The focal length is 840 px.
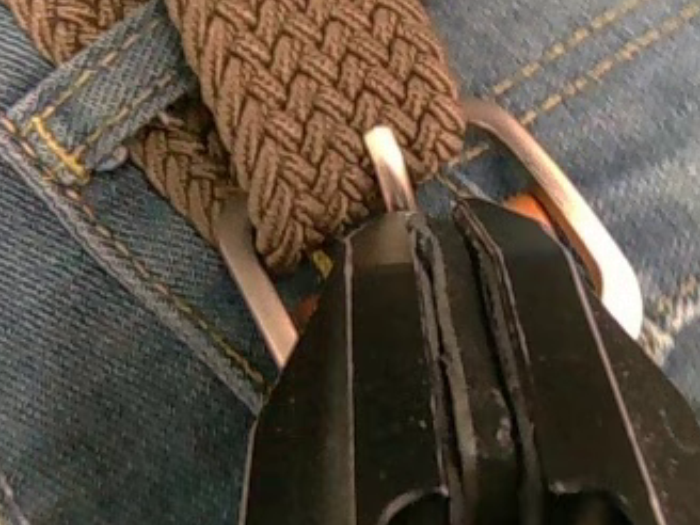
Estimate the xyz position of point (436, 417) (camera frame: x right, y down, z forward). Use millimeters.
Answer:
(6, 11, 63)

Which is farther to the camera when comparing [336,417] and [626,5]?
[626,5]

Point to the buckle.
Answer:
[560, 212]

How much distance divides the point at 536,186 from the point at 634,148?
0.018 m

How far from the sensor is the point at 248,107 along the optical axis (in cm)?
9.4

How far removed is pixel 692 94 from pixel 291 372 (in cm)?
7.8

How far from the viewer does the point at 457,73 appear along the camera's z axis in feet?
0.388

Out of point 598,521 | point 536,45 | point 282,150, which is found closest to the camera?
point 598,521

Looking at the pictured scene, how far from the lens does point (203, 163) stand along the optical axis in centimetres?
10.9

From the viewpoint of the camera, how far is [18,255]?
11.6 centimetres

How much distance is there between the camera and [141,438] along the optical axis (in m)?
0.109

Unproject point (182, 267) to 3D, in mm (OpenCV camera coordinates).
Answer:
(-22, 1, 111)

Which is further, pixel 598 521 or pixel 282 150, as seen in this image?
pixel 282 150

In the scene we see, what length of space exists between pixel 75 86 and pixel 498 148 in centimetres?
5.6

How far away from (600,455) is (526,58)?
7.4 centimetres

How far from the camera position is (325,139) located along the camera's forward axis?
0.094 m

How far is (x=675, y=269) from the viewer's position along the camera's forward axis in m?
0.108

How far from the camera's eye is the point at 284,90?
9.4 cm
